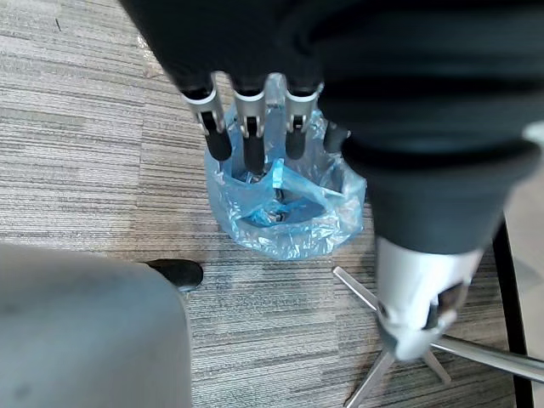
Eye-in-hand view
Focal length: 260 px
Prompt: Out of the point at (139, 53) and the point at (453, 204), which one is the farther away?
Response: the point at (139, 53)

Prompt: what depth is the point at (305, 270) at
(Unit: centimetres)
Response: roughly 64.1 cm

Prompt: Tell me the distance between the camera and the point at (215, 51). (Unit: centimetres)
Response: roughly 6.7 cm

Prompt: So how far away from us is the point at (297, 235) in this picture? (Unit: centimetres)
Response: roughly 33.8 cm

Prompt: Measure how far the point at (215, 51) and the point at (305, 270) are from each other. (Unit: centimetres)
Response: roughly 61.0 cm

